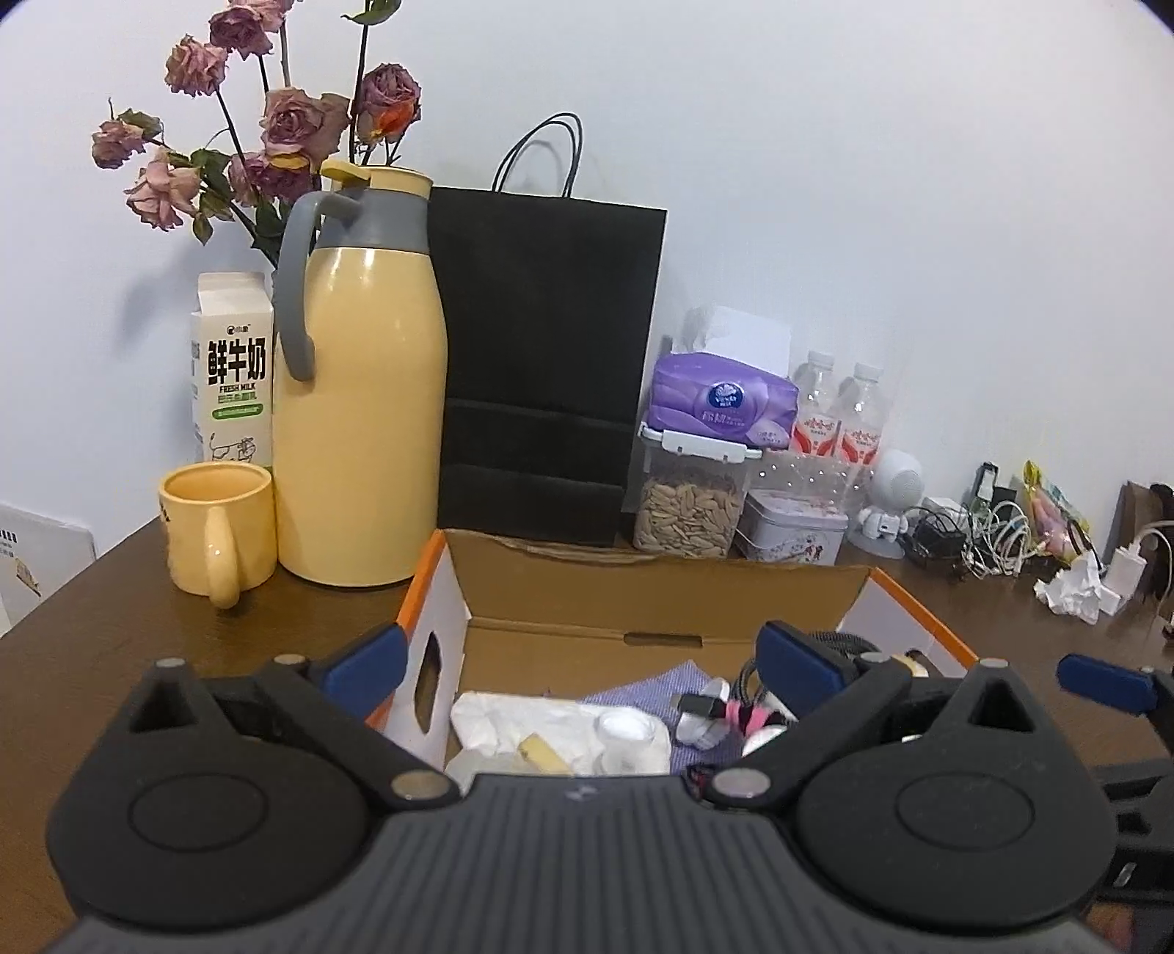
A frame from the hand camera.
(1) Excluding the object nearer the left edge of the view, which one remains, the yellow mug or the purple tissue pack? Format: JSON
Solution: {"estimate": "the purple tissue pack"}
(2) In which direction, leftward or rightward from the camera, would a sideways sweep of the grey handle bring it into contact with the purple tissue pack? Format: JSON
Solution: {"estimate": "rightward"}
(3) Turning the picture 90 degrees clockwise into portrait, which half would hold the yellow mug, the bottom or top? Format: JSON
Solution: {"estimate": "top"}
(4) A helper must lay a rope straight from the camera to one object. Which requires the longest rope, the purple tissue pack or the yellow mug? Format: JSON
Solution: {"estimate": "the purple tissue pack"}
(5) If this photo were printed mirror-reversed across a two-page spread, which page would the grey handle be on, right or left? Format: JSON
Solution: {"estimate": "right"}
(6) If the true camera distance of the grey handle were mistakenly recorded as the distance of the purple tissue pack, would the recorded value for the purple tissue pack be too high or too low? Format: JSON
Solution: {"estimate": "too low"}
